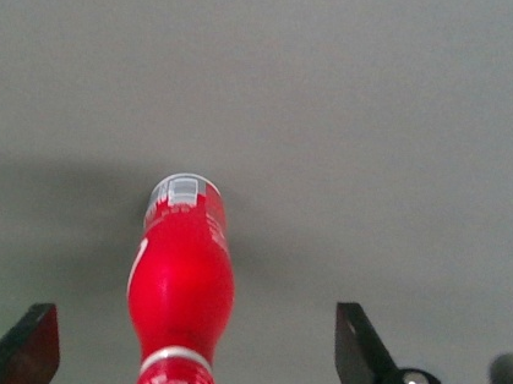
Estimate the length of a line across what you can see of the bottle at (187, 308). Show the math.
Actual size ≈ 4.3 cm
Edge pixels: (129, 308), (230, 308)
Apparent size = 230 - 129 = 101 px
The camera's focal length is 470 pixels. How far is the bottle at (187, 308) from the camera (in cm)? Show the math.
Distance = focal length × actual size / apparent size = 470 × 4.3 / 101 = 20.0 cm
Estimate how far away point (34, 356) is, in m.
0.12
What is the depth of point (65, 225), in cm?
32.6
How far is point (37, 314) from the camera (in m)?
0.13
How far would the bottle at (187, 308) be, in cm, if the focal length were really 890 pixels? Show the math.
Distance = focal length × actual size / apparent size = 890 × 4.3 / 101 = 37.9 cm
